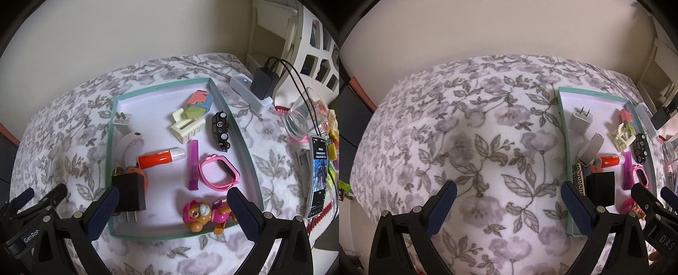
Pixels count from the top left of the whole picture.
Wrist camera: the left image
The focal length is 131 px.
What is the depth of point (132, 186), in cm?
15.8
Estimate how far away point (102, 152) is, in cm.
25.3
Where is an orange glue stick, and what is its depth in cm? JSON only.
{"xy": [160, 157], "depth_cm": 20.1}
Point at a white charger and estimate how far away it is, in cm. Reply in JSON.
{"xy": [121, 122], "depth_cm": 22.1}
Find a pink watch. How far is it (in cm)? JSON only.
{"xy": [220, 172], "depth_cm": 20.0}
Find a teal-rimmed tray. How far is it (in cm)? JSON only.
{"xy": [160, 85], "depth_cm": 27.5}
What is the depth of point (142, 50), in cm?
37.2
